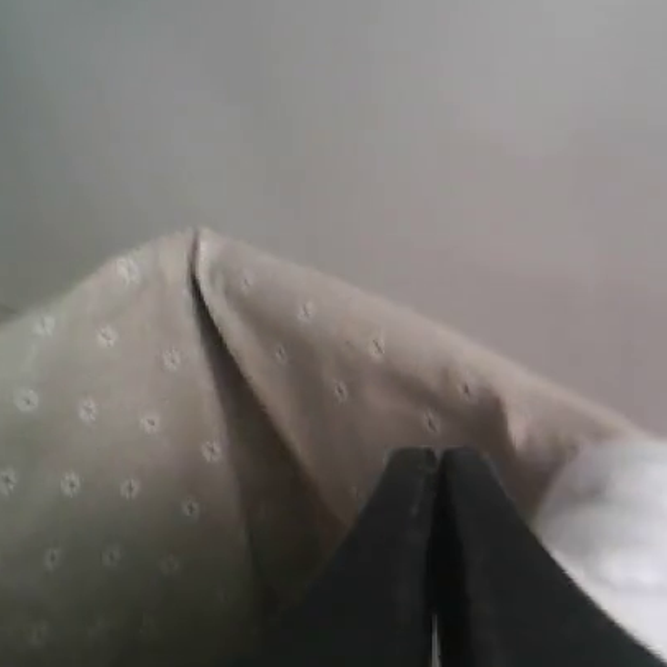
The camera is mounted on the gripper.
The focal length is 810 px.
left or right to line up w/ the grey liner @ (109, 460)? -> left
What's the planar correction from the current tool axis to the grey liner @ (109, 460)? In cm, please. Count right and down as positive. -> (-15.4, 14.3)
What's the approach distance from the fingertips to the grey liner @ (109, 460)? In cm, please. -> 23.6
